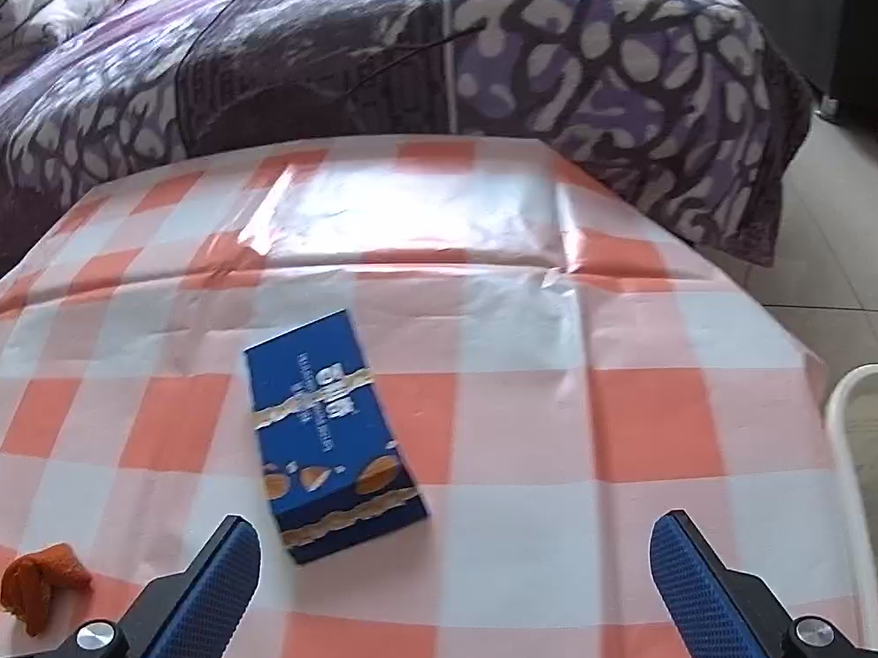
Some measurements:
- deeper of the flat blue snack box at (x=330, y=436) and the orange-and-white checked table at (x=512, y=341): orange-and-white checked table
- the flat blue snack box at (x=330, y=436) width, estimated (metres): 0.053
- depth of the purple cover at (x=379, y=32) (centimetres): 38.4
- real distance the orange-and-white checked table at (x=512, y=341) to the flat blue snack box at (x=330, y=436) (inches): 3.7
